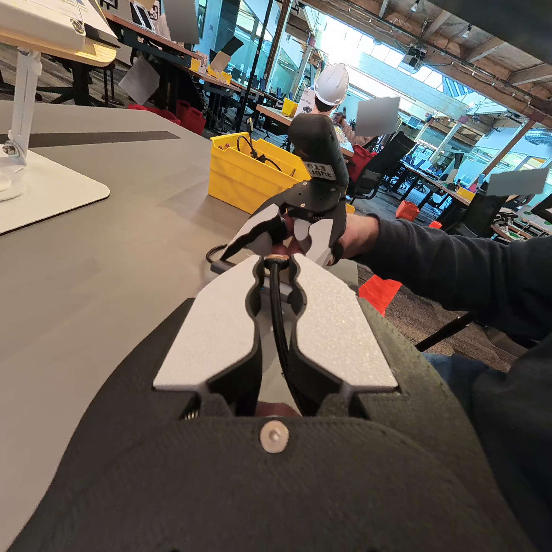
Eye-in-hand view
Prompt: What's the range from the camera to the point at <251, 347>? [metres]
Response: Its depth is about 0.073 m.

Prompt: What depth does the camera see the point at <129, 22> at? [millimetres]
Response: I'd estimate 1655 mm.

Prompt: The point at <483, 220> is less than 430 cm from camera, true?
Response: yep

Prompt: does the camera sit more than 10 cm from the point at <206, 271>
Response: yep

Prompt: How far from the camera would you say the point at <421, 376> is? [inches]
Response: 2.5 in.

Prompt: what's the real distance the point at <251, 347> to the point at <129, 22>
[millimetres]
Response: Close to 2637 mm.

